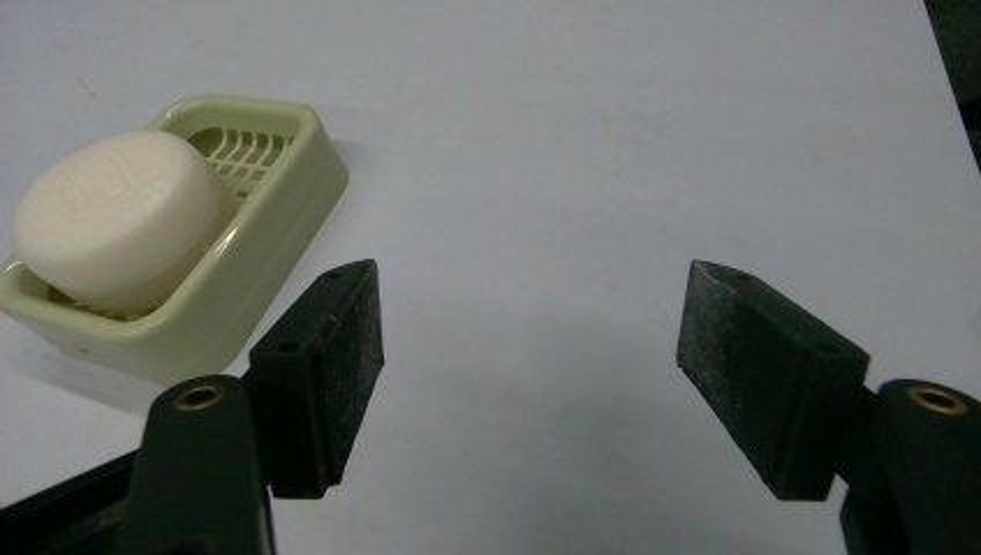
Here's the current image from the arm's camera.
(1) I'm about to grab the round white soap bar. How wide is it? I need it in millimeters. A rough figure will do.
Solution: 62 mm
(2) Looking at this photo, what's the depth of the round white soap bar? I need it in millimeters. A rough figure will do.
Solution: 160 mm
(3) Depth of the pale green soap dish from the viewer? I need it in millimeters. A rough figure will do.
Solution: 191 mm
